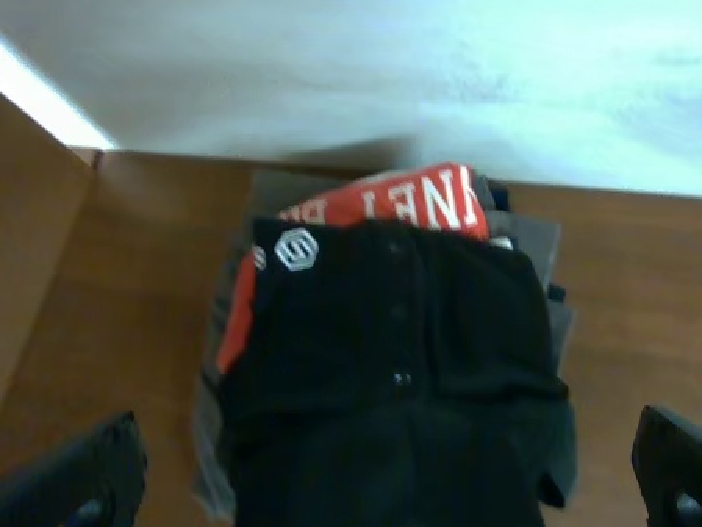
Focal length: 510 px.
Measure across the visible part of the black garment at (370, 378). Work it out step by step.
Physical size ~ 19.4 cm
Edges: (226, 377), (560, 380)
Size in the image = sqrt((560 - 226)**2 + (380 - 377)**2) = 334 px
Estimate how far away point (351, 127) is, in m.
0.44
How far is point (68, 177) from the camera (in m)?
0.51
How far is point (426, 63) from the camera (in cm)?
35.4
